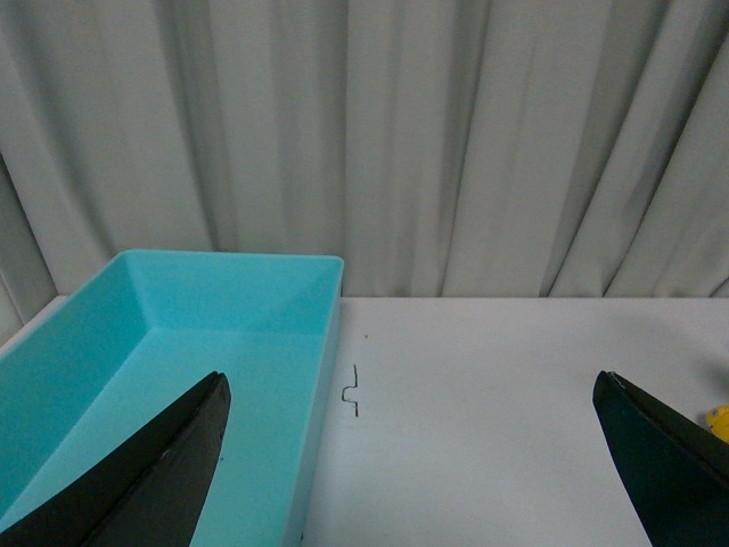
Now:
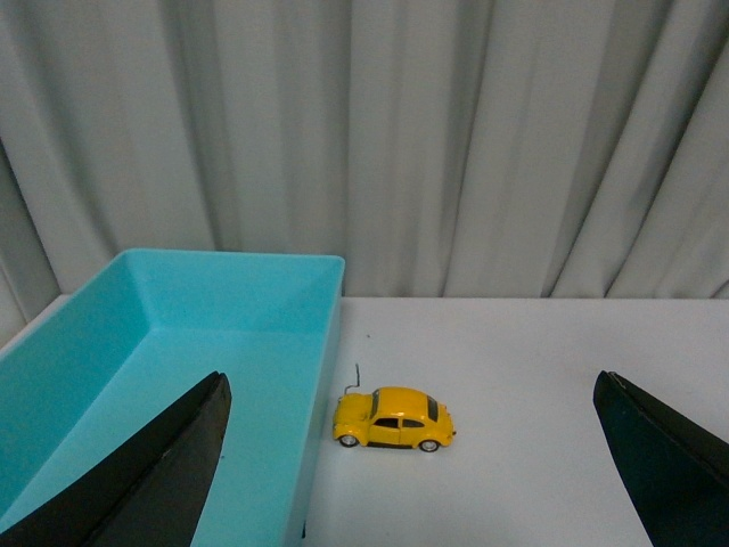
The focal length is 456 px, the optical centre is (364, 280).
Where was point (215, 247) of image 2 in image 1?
[213, 248]
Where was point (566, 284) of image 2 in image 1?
[565, 283]
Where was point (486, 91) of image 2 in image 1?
[484, 90]
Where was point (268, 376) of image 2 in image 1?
[266, 377]
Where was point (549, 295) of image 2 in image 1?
[548, 295]
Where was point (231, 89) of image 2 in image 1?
[228, 89]
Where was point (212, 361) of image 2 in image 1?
[211, 362]
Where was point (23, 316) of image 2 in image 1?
[19, 317]
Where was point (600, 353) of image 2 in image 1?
[600, 353]
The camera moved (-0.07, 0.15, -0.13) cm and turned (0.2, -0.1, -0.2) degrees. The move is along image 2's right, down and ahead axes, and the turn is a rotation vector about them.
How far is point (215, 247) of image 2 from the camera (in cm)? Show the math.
In image 1: (213, 248)
Lens distortion: small
With the camera's turn undone = (213, 248) rotated by (-0.2, 0.1, 0.2) degrees = (214, 249)
Shift in y = 249 − 247 = 2 px, too small to triangulate
Estimated depth ≈ 54.8 cm
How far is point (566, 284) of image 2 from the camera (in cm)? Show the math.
In image 1: (565, 283)
Lens distortion: small
With the camera's turn undone = (565, 283) rotated by (-0.2, 0.1, 0.2) degrees = (566, 285)
Shift in y = 285 − 284 = 1 px, too small to triangulate
Estimated depth ≈ 59.2 cm
